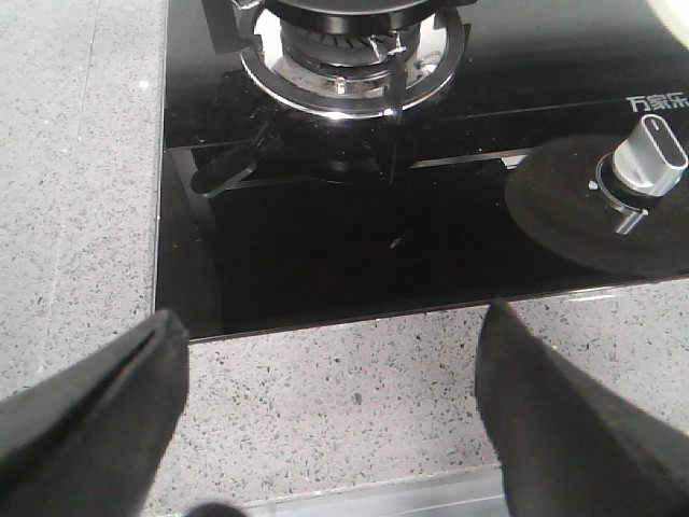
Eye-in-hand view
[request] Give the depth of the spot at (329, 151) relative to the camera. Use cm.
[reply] 36.8 cm
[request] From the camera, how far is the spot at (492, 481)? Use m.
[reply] 0.257 m
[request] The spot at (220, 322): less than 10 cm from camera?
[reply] no
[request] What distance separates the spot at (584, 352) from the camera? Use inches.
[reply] 11.5 in
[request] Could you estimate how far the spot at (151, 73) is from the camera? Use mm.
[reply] 412 mm
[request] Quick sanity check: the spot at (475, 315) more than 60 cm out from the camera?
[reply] no
